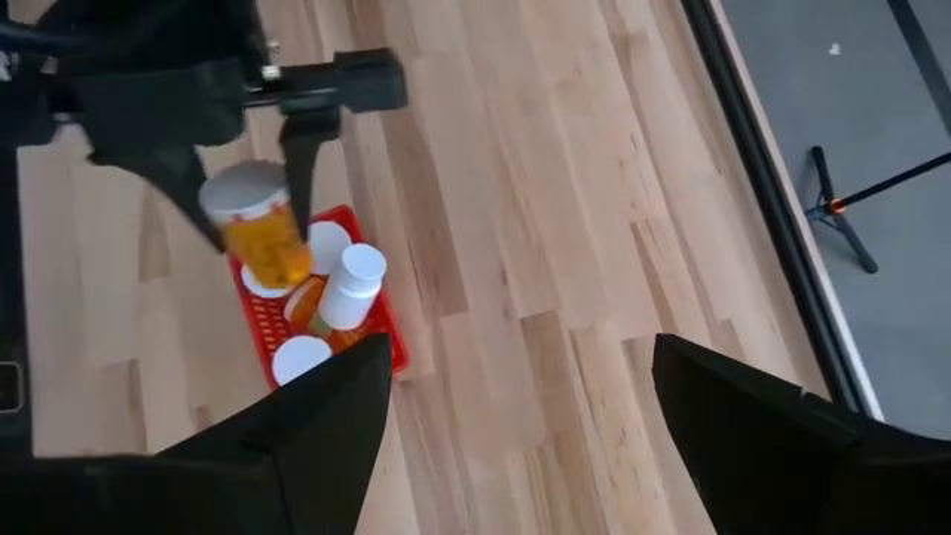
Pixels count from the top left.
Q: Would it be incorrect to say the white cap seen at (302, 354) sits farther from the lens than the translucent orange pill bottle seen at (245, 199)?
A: no
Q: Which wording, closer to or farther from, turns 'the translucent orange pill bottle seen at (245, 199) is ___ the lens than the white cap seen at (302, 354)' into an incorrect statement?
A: farther from
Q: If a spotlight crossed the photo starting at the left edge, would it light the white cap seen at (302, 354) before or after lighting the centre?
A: before
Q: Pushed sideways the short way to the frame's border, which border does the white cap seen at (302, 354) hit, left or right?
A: left
